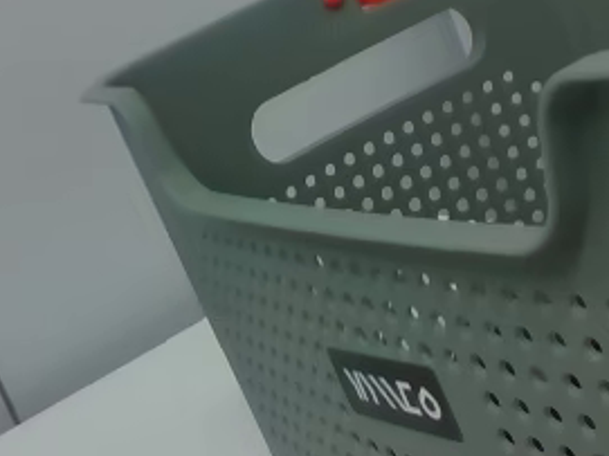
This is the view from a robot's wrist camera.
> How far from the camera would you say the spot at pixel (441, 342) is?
That's 33.6 centimetres.
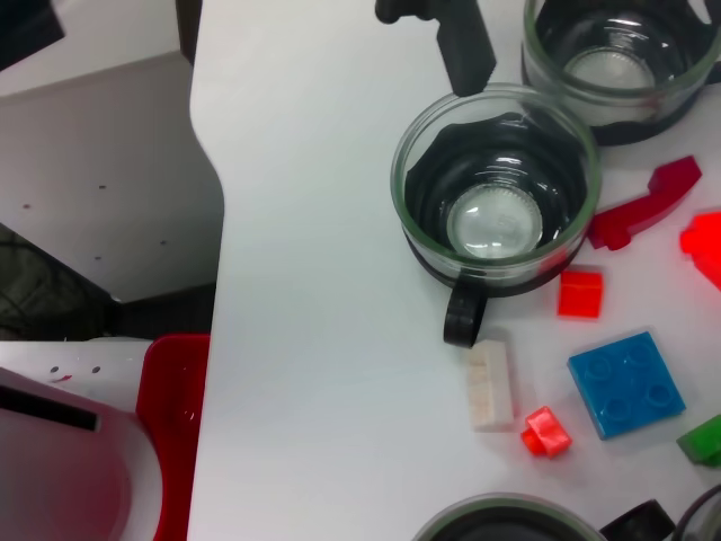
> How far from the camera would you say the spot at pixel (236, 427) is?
That's 29.1 centimetres.
